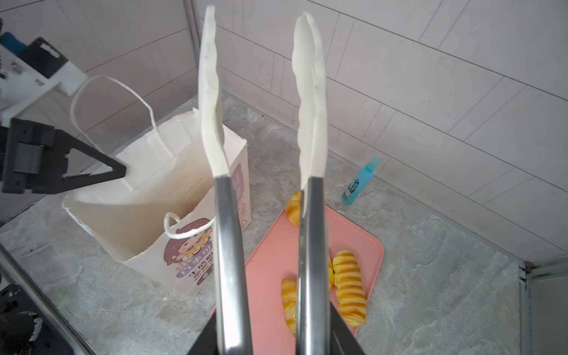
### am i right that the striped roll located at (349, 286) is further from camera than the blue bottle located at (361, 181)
no

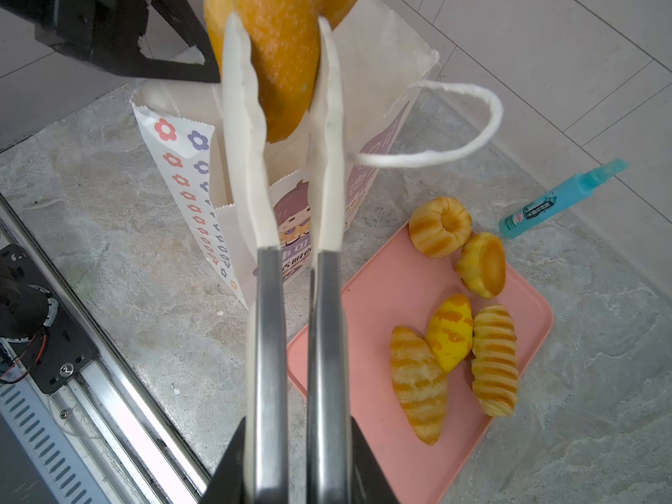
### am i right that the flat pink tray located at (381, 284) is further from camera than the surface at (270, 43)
yes

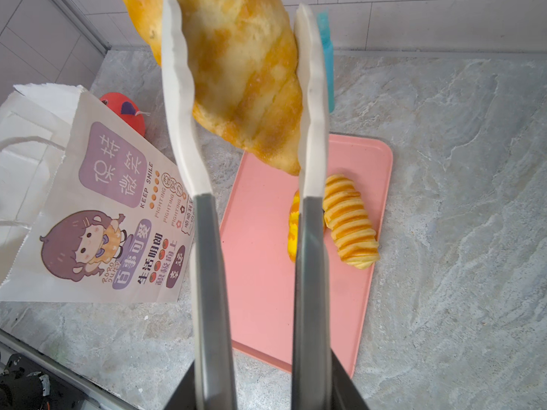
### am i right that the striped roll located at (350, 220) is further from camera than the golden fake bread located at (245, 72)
yes

